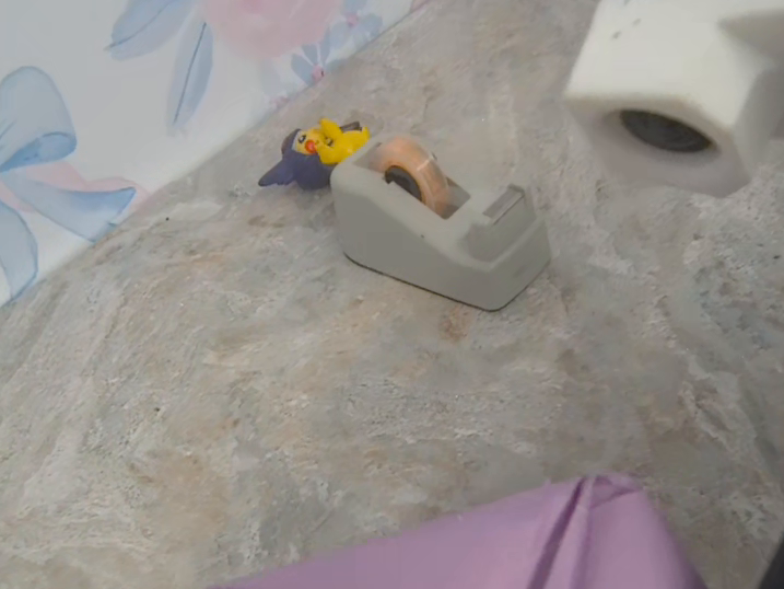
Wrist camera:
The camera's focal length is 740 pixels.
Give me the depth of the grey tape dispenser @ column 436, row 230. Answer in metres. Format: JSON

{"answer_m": 0.378}

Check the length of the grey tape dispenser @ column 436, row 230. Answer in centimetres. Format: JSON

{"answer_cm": 12.5}

